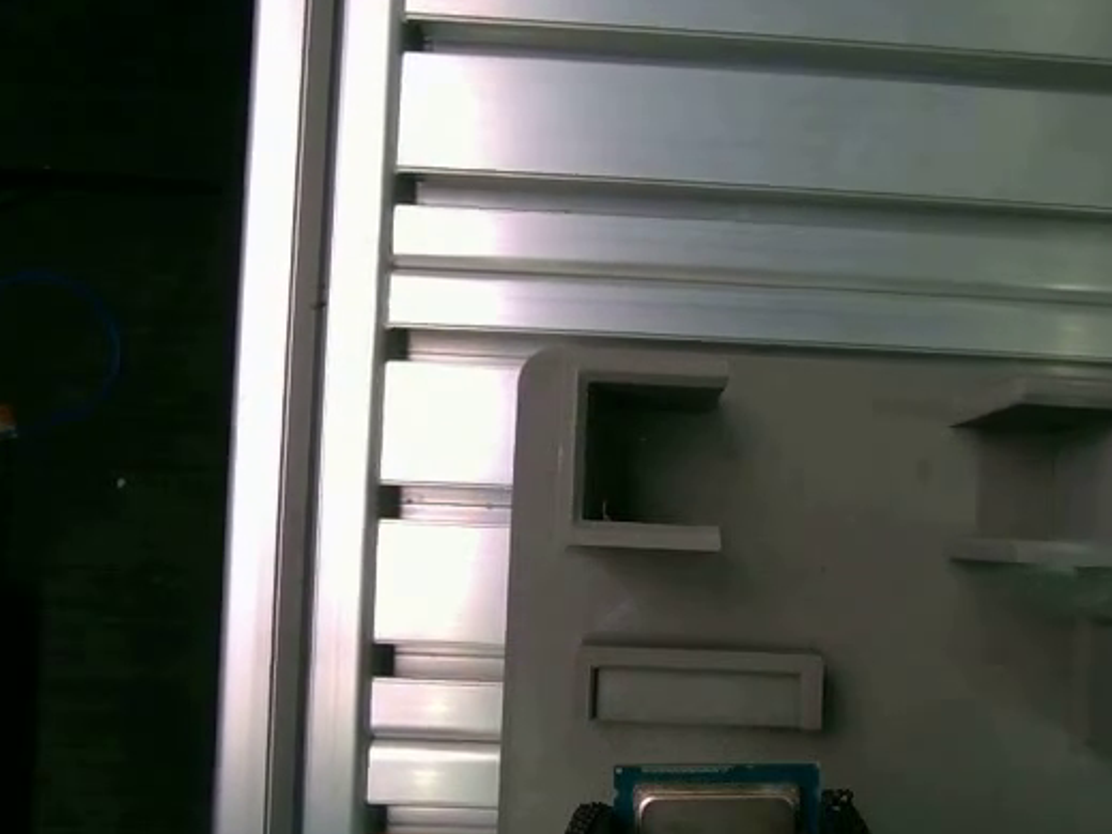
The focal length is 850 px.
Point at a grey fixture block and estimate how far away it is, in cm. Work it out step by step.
Location: (1074, 452)
Opposite edges: (1060, 563), (1065, 380)
Span in the image = sqrt((1065 - 1060)^2 + (563 - 380)^2) = 183 px
True span ≈ 3.9 cm
Distance = focal length * true span / span in the image = 850 * 3.9 / 183 = 18.1 cm
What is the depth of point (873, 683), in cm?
20.9
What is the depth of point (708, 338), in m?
0.217
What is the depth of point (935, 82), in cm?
22.2
